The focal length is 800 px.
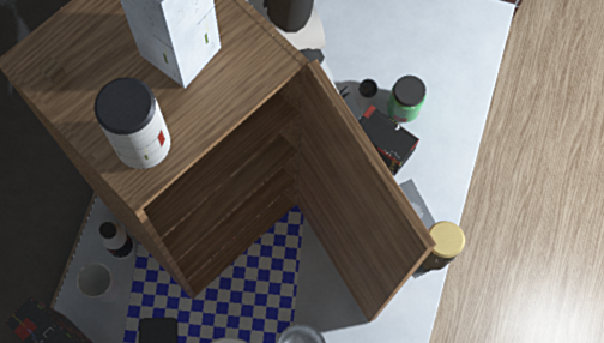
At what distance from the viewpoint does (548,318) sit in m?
2.348

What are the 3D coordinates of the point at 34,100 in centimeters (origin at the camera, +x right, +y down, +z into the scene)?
(-32.8, -8.8, 97.7)

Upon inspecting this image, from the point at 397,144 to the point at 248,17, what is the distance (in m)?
0.622

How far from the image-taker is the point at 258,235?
1.577 meters

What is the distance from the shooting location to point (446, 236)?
139.9cm

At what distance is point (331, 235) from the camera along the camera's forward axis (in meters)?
1.434

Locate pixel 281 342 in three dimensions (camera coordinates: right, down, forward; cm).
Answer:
(-4.0, 32.3, 150.8)

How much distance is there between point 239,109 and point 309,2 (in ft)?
1.168

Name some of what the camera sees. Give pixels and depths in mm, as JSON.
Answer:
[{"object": "box", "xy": [388, 138], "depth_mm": 1574}, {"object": "bottle", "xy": [116, 240], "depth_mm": 1460}]

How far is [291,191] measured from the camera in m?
1.536

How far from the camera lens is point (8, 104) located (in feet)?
5.584

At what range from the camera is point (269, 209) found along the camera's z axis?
159.5cm

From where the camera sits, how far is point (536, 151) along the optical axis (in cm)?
250.9
